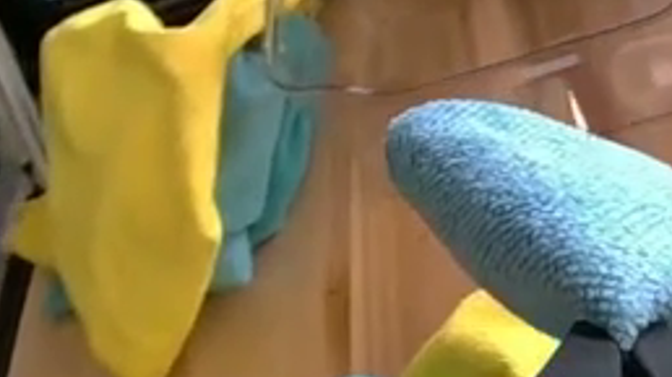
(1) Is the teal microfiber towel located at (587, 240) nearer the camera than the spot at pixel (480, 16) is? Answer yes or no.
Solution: Yes
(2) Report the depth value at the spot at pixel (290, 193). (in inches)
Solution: 21.0 inches
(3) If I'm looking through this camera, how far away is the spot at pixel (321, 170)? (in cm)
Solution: 54.1 centimeters
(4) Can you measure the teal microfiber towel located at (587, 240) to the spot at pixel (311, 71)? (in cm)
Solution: 46.8 centimeters
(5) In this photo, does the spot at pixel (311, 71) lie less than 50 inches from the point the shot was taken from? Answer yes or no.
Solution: Yes
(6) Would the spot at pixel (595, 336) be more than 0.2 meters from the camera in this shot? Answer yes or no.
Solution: No
